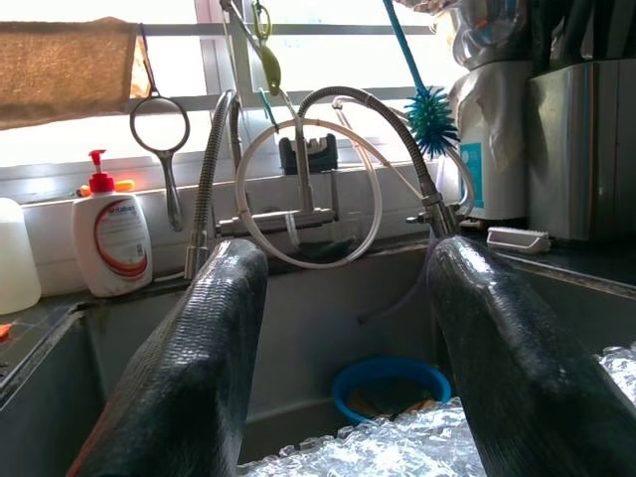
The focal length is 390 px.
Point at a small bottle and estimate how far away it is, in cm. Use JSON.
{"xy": [111, 238], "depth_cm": 50.9}
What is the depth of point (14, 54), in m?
0.506
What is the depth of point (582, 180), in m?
0.498
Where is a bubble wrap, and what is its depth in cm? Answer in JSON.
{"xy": [427, 442], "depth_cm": 13.3}
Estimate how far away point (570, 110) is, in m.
0.495
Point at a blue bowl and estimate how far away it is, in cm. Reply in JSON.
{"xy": [356, 375], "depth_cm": 61.1}
